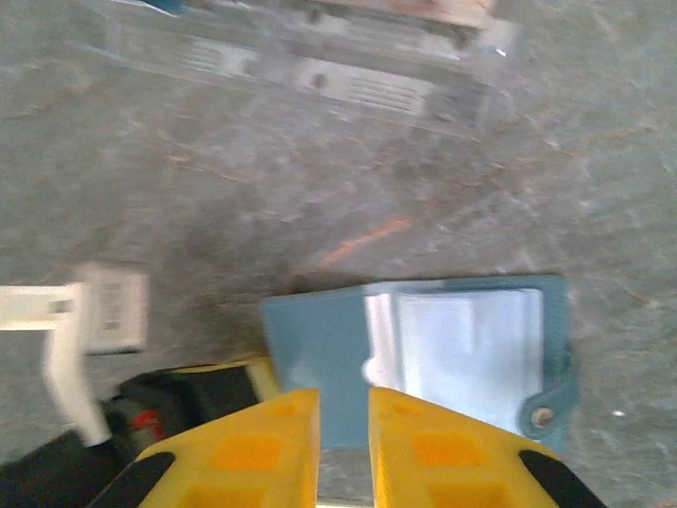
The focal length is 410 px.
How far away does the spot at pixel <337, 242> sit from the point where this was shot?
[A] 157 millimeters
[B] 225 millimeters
B
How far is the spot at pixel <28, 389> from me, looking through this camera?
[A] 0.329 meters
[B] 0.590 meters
A
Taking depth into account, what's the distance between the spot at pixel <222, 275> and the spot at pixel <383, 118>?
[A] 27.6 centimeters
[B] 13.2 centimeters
B
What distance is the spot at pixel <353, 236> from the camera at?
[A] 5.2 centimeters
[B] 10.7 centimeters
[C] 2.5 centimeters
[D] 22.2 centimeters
D
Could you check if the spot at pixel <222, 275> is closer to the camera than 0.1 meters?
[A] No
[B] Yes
A
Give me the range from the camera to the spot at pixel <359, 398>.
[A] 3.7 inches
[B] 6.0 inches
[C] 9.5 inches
C
